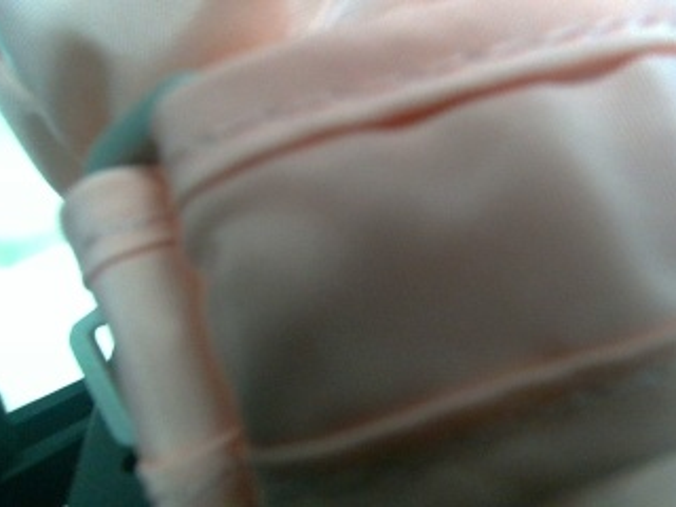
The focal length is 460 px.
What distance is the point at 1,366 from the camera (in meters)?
0.28

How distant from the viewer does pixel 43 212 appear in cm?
30.9

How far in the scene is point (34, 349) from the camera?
281 mm

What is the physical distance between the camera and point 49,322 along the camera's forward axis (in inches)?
11.34

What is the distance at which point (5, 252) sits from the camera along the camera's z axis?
303mm

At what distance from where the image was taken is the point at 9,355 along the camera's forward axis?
0.919 feet
